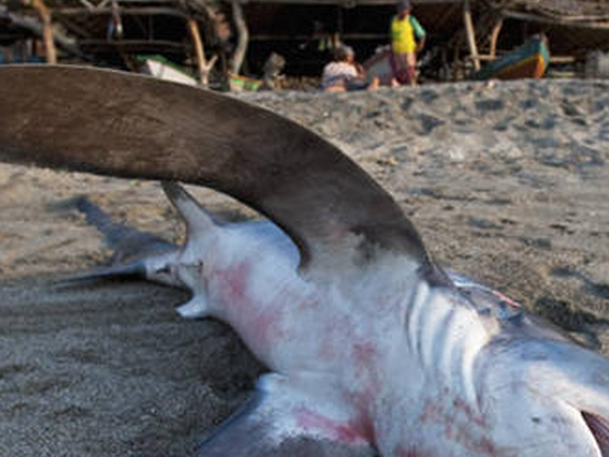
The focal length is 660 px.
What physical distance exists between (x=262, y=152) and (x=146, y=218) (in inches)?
114

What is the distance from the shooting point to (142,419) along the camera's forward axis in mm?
1649

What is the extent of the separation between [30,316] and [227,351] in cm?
86

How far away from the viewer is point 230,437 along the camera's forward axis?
1390 mm

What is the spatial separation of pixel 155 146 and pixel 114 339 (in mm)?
1059

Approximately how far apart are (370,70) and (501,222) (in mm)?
8165

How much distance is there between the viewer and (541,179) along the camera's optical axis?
490 centimetres

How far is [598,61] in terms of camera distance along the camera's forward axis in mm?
17058

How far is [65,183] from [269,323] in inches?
155

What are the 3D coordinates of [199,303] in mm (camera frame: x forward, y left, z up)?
(2303, 344, -259)

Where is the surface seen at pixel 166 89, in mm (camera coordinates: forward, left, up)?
(1271, 245, 251)

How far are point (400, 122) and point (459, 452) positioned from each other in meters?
6.19

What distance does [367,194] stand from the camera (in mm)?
1421

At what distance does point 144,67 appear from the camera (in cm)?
1201

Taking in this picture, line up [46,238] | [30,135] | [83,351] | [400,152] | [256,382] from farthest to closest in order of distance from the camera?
[400,152]
[46,238]
[83,351]
[256,382]
[30,135]

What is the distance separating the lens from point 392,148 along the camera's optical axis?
6.32 m

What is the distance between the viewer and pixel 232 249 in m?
2.10

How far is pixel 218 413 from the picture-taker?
1657mm

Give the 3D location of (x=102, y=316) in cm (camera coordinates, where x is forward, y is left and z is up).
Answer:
(241, 70, -31)

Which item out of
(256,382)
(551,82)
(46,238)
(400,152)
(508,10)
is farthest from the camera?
(508,10)

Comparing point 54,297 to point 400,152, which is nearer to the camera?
point 54,297

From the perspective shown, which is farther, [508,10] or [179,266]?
[508,10]

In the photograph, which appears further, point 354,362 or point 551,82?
point 551,82
